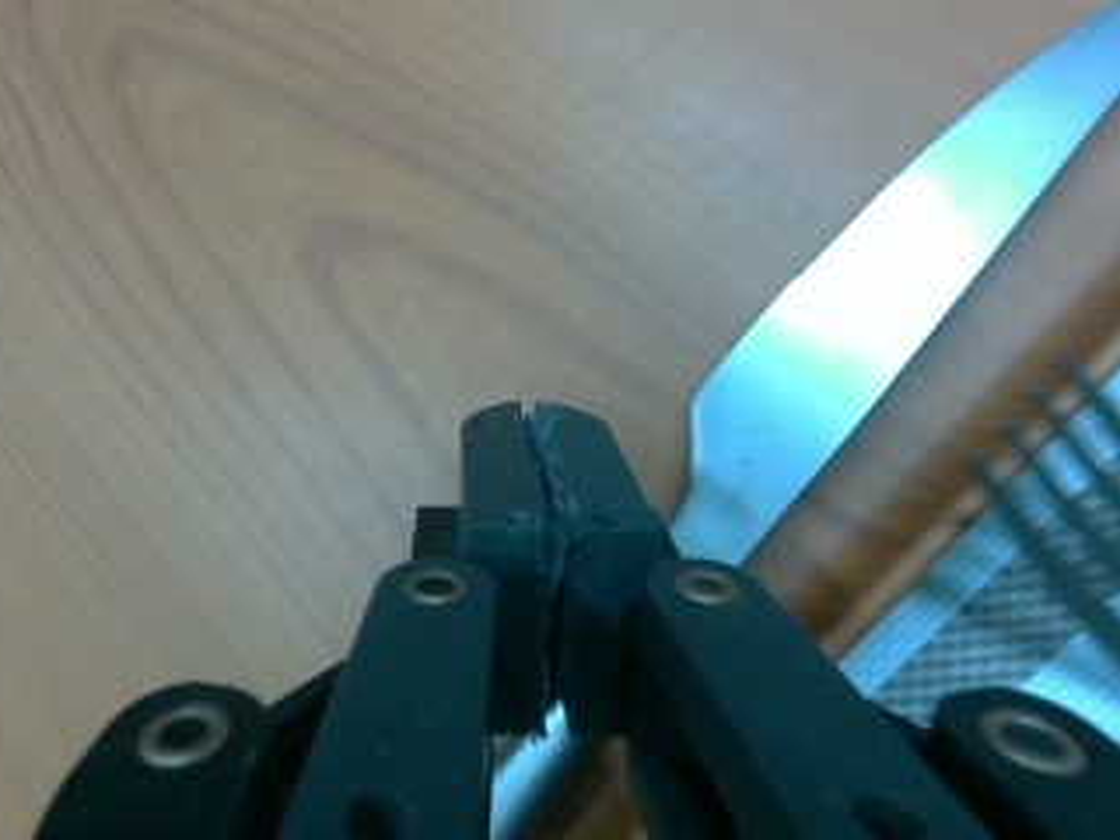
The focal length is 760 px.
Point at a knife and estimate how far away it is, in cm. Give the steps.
Location: (859, 316)
Edge pixels: (859, 214), (958, 297)
Apparent span = sqrt((958 - 859)^2 + (297 - 214)^2) = 129 px
Real span ≈ 1.9 cm
Distance = focal length * real span / apparent span = 760 * 1.9 / 129 = 11.2 cm
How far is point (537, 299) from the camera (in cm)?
13.5
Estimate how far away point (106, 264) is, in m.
0.171
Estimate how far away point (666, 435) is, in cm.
12.1
